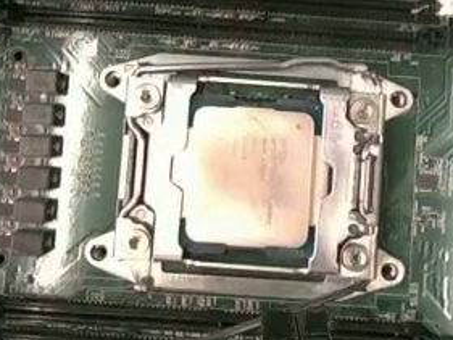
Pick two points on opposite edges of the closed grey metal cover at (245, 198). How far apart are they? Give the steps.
Physical size ≈ 7.6 cm
Opposite edges: (241, 296), (253, 58)
Size in pixels = √((253 − 241)² + (296 − 58)²) = 238 px
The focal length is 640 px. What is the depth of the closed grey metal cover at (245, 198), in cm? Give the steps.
Depth = focal length × physical size ÷ size in pixels = 640 × 7.6 ÷ 238 = 20.4 cm
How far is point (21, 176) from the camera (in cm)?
20.1
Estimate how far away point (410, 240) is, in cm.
20.8
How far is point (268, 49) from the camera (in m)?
0.211
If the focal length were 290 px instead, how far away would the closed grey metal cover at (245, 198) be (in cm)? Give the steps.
Depth = focal length × physical size ÷ size in pixels = 290 × 7.6 ÷ 238 = 9.3 cm
